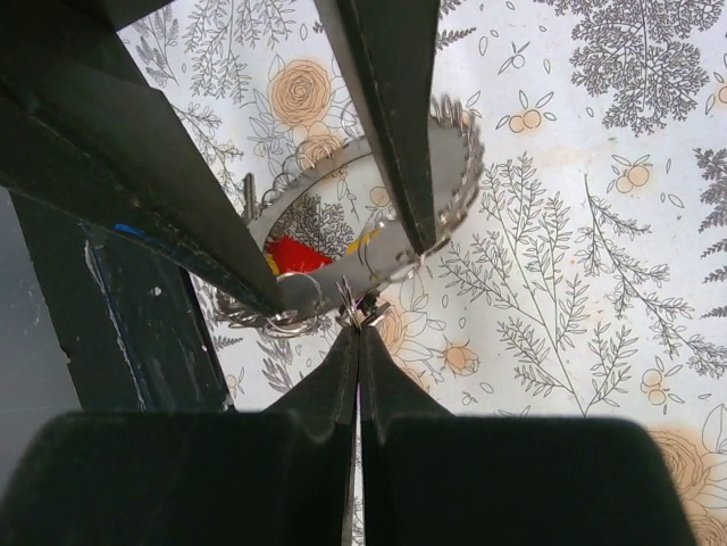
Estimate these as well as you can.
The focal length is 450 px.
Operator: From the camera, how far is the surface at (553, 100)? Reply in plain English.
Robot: The z-distance from the camera to the surface at (553, 100) is 23.3 cm.
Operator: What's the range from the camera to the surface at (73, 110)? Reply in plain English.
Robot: From where the picture was taken, the surface at (73, 110) is about 6.5 cm away.
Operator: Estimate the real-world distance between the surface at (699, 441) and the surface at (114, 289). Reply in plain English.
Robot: From the surface at (699, 441) to the surface at (114, 289) it is 37.0 cm.
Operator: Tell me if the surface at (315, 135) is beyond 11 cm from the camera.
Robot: Yes
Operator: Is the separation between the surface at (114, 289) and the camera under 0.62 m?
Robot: Yes
